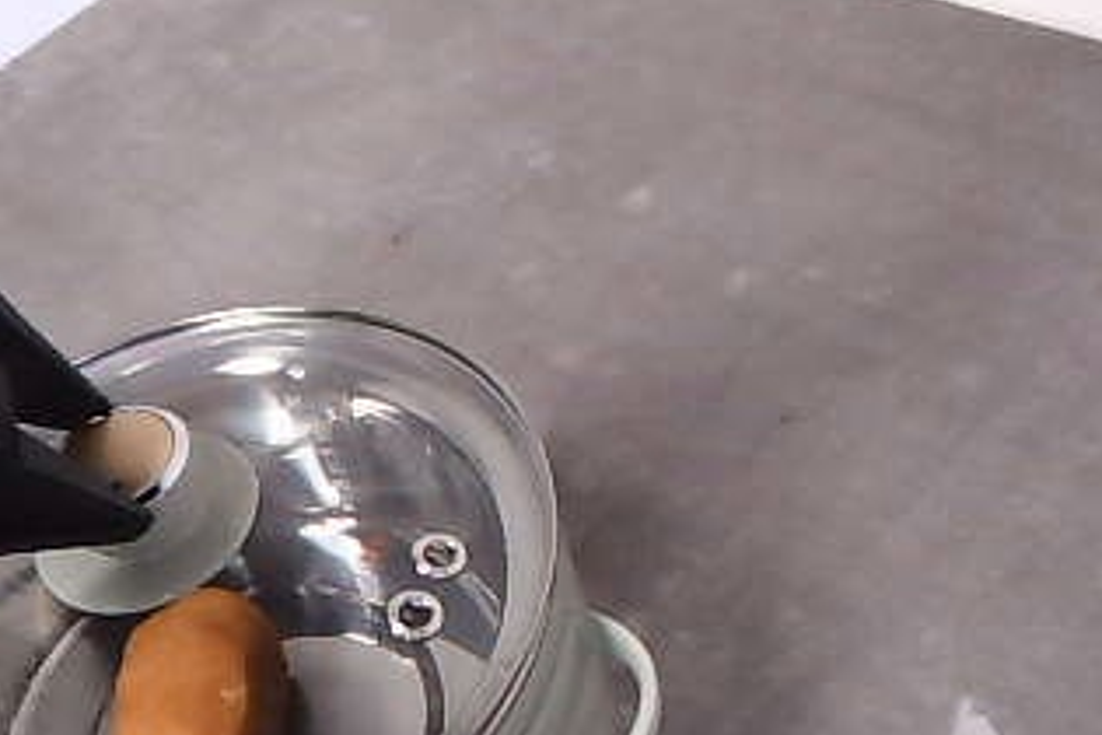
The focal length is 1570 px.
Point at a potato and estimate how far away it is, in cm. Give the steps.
Location: (197, 722)
Edge pixels: (113, 717), (285, 717)
Apparent size = 285 - 113 = 172 px
Actual size ≈ 5.6 cm
Distance from the camera = focal length * actual size / apparent size = 1570 * 5.6 / 172 = 51.1 cm
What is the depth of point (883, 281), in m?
0.701
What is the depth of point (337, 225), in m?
0.806
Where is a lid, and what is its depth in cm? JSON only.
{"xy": [400, 540], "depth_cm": 56.9}
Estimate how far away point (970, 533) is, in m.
0.608
